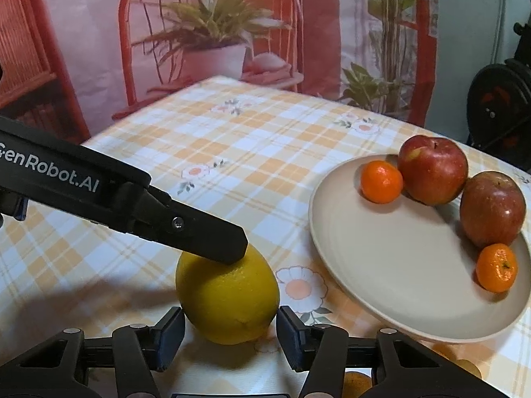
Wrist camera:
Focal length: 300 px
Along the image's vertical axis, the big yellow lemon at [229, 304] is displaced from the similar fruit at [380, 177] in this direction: down.
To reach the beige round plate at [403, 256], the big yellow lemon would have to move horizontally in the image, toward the right.
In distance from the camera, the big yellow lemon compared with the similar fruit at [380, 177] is closer.
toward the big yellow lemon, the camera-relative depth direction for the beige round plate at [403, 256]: closer
